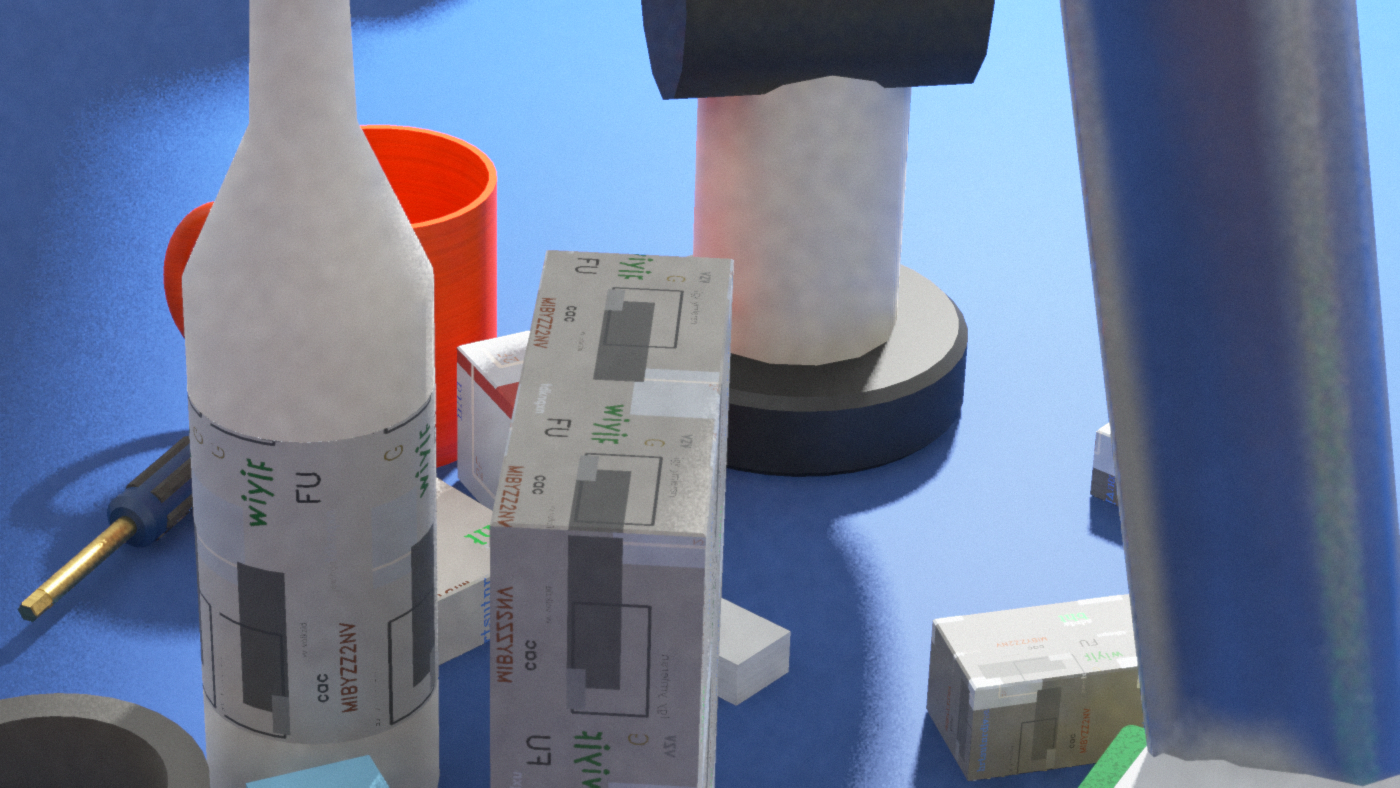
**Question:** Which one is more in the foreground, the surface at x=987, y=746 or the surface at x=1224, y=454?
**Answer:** surface at x=1224, y=454

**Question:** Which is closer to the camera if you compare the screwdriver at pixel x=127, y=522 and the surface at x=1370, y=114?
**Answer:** screwdriver at pixel x=127, y=522

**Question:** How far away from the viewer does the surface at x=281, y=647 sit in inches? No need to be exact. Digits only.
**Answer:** 42

